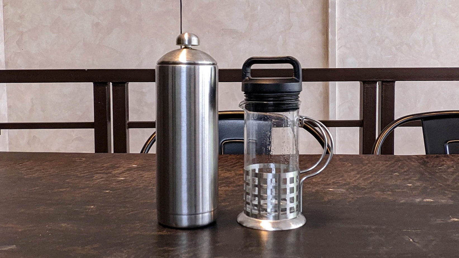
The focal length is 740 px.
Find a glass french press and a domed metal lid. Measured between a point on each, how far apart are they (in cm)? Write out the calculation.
Glass french press: at (274, 148), depth ≈ 103.1 cm
Domed metal lid: at (187, 52), depth ≈ 93.9 cm
Offset across the image ≈ 17.0 cm
Depth offset = 103.1 - 93.9 = 9.2 cm
Total distance = sqrt(offset across the image^2 + depth offset^2) = sqrt(17.0^2 + 9.2^2) = 19.3 cm
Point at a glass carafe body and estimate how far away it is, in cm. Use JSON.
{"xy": [271, 164], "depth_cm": 102.4}
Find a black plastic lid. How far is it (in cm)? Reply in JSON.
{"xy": [271, 86], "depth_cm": 93.4}
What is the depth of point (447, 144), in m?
1.77
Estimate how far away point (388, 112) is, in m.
2.37
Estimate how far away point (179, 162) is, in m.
0.94
